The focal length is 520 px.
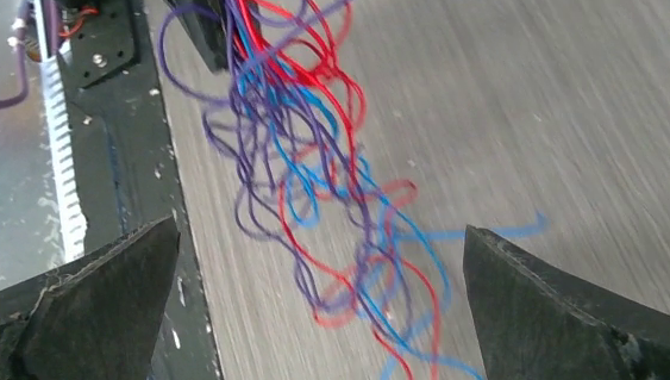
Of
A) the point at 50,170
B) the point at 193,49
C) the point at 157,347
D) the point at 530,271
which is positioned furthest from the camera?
the point at 50,170

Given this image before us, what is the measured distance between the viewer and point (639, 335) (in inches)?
2.83

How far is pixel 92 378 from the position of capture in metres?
0.099

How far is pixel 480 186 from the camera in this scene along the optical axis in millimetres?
307

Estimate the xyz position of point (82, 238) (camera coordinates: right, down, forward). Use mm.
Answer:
(-210, 40, 424)

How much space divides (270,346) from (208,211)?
108mm

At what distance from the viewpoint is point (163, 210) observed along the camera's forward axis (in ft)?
1.306

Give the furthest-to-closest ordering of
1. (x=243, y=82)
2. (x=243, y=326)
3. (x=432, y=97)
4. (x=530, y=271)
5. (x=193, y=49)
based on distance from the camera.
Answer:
(x=193, y=49) → (x=243, y=326) → (x=432, y=97) → (x=243, y=82) → (x=530, y=271)

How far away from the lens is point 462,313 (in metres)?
0.301

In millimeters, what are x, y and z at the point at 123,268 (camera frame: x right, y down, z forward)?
(-46, 17, 112)

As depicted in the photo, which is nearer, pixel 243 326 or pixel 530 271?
pixel 530 271

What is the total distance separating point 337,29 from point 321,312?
195mm

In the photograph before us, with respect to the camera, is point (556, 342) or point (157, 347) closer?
point (556, 342)

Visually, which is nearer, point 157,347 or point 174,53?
point 157,347

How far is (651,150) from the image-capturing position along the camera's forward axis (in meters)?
0.275

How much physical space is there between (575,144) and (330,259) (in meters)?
0.163

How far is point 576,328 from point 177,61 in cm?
39.4

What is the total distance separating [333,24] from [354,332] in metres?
0.211

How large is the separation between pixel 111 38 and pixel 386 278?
0.316m

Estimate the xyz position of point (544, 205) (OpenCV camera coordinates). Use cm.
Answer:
(11.8, 0.9, 29.2)

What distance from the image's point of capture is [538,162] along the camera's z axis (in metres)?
0.296

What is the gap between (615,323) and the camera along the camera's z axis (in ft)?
0.261

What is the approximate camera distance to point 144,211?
406 millimetres
